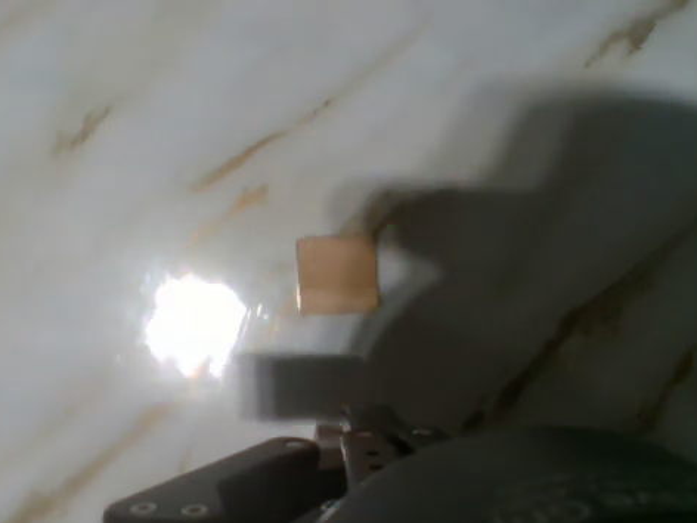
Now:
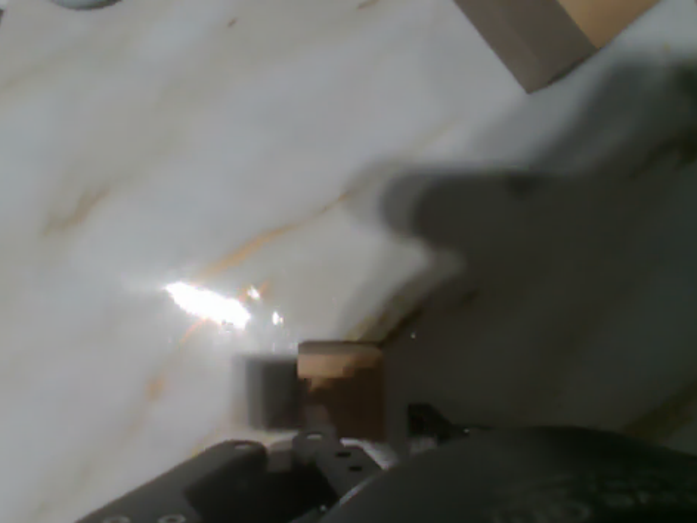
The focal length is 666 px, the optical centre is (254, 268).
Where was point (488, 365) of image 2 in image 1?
[469, 249]
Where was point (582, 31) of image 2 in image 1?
out of view
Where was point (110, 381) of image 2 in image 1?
[122, 288]
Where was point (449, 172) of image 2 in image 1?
[423, 74]
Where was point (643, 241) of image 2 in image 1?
[603, 126]
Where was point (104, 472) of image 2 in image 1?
[121, 372]
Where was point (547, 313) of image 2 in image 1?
[519, 198]
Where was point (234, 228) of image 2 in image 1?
[228, 139]
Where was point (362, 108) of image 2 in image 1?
[340, 21]
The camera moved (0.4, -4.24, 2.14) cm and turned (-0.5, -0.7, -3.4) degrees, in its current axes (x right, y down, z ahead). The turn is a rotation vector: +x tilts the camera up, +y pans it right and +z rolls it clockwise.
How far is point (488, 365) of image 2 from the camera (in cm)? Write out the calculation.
Match in image 1: (469, 249)
Lens distortion: small
Without the rotation = (469, 249) rotated by (0.5, 0.7, 3.4) degrees = (479, 256)
Shift in y = 256 - 365 = -109 px
Pixels from centre = 256 - 268 = -12 px
Depth = (focal length × move down - pixels from centre × move ahead) / shift = (666 × (-4.24) - (-12) × 2.14) / (-109) = (-2823.84 - (-25.68)) / (-109) = -2798.16 / (-109) = 25.7 cm
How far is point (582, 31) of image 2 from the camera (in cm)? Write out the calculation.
Match in image 1: out of view, so can't triangulate
Estimated depth ≈ 20.5 cm
